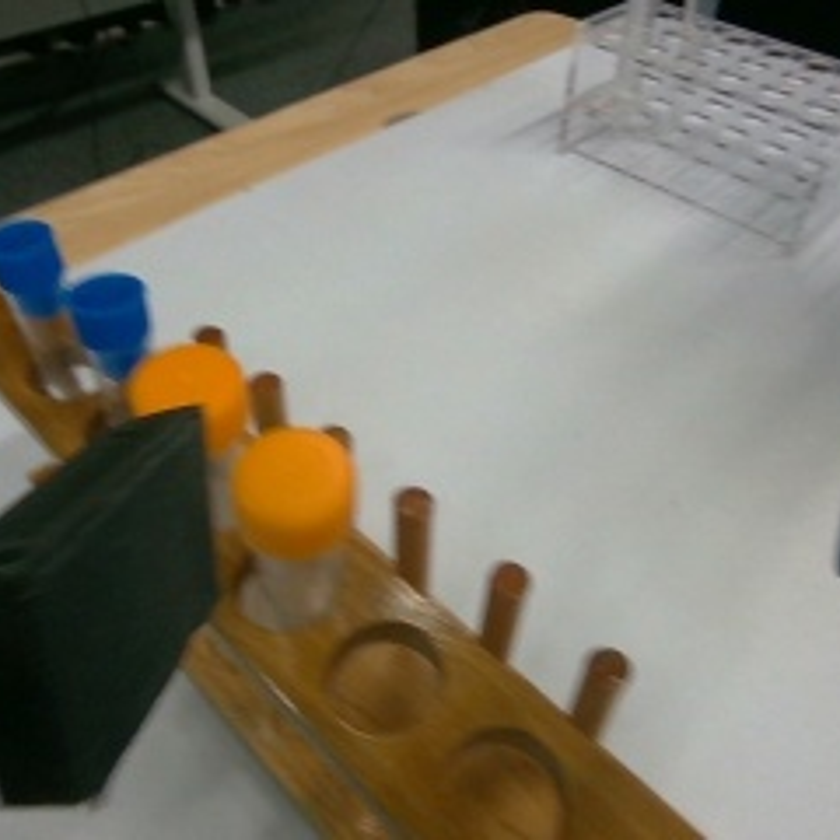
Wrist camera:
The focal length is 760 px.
Rotating the picture 90 degrees counterclockwise, which would sit farther left, the orange-capped tube at (295,470) or the blue-capped vial at (19,243)?
=> the blue-capped vial
To carry something from the blue-capped vial at (19,243) over to the orange-capped tube at (295,470), which direction in the camera image does the arm travel, right or left?
=> right
After a horizontal flip of the picture, which one should I tell a viewer is the leftmost, the blue-capped vial at (19,243) or the orange-capped tube at (295,470)?
=> the orange-capped tube
